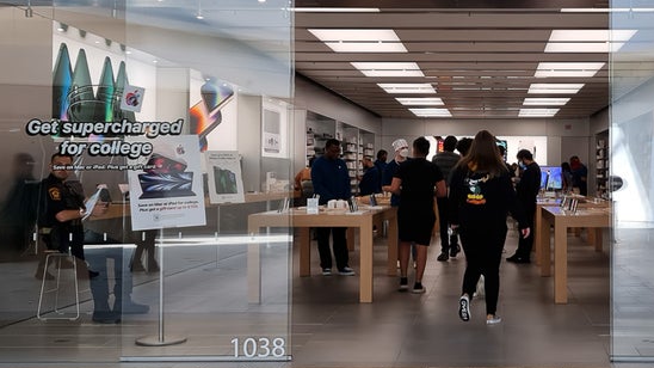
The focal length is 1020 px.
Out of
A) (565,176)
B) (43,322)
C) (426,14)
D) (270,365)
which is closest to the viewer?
(270,365)

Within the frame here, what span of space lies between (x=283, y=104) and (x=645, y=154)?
245cm

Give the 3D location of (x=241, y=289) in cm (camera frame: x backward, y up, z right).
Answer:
(-683, -68, -54)

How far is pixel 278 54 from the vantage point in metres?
6.80

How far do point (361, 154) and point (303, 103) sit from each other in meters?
8.82

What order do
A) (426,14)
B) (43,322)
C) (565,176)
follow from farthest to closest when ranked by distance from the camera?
(565,176) → (426,14) → (43,322)

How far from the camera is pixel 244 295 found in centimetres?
682

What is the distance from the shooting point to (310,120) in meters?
19.5

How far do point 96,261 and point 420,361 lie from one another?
231 cm

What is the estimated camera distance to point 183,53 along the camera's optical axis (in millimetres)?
6867

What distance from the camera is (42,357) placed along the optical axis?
23.3ft

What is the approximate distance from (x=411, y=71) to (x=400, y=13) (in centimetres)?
687

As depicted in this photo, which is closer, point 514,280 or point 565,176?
point 514,280

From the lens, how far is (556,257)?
9.40 metres

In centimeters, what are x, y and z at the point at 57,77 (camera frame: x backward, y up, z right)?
(-724, 74, -182)

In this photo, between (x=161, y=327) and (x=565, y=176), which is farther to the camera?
(x=565, y=176)

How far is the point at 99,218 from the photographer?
7106mm

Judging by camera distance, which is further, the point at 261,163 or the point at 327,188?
the point at 327,188

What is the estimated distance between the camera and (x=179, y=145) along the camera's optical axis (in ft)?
22.7

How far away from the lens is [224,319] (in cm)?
685

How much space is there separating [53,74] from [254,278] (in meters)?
2.02

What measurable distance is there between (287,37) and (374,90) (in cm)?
1385

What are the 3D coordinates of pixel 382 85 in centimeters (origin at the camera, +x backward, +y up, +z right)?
(-1961, 189, 107)
